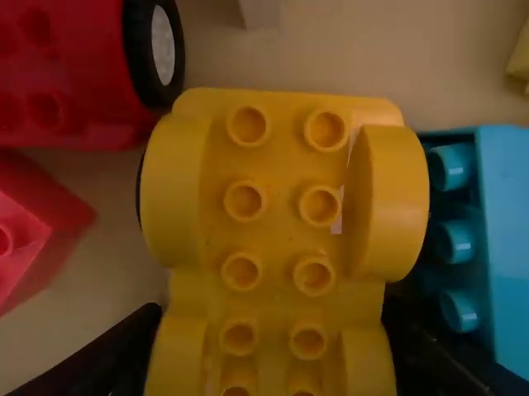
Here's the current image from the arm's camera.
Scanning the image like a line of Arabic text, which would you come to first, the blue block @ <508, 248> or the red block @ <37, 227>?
the blue block

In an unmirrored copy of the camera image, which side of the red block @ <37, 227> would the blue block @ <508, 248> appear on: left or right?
right

